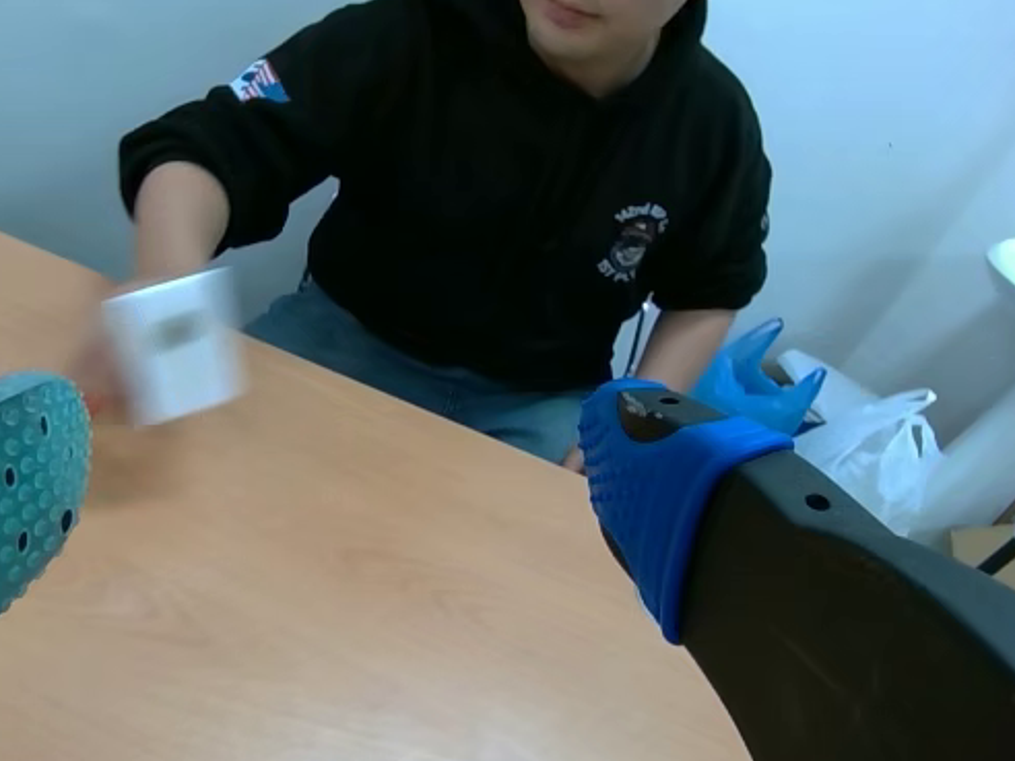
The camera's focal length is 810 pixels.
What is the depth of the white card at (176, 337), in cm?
49.5
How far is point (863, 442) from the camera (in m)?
1.643
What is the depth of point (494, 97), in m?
0.752
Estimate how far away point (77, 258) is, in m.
1.158
